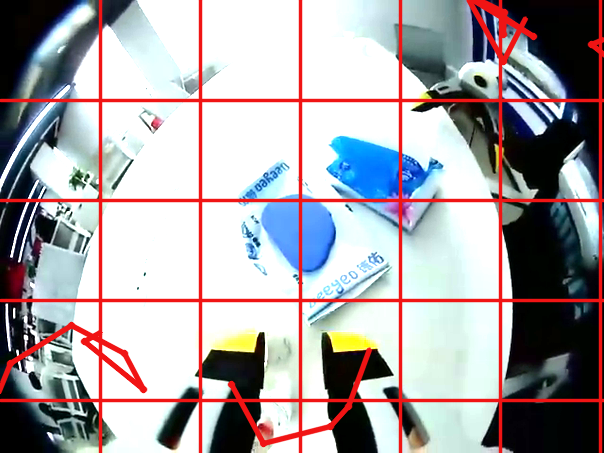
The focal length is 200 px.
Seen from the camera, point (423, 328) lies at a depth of 165mm.
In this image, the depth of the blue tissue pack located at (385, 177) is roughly 194mm.
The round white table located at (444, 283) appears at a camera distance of 177mm.
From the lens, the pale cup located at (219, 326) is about 141mm away.
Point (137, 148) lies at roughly 2264mm from the camera.
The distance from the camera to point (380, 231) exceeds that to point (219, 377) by 161mm.
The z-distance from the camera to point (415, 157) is 166mm.
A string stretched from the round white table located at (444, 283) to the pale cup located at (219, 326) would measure 231mm.
